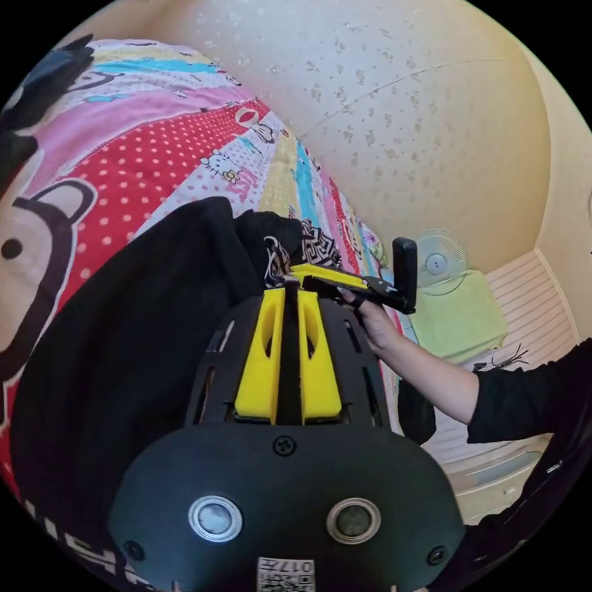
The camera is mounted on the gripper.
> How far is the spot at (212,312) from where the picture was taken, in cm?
16.2 centimeters
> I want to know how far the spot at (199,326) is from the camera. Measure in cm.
14.9 centimeters
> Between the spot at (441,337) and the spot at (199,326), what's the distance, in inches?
98.3 inches
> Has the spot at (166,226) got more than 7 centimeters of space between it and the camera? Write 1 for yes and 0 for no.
1
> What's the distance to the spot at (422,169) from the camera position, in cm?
104.4 centimeters
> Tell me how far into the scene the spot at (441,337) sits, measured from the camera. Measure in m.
1.845 meters
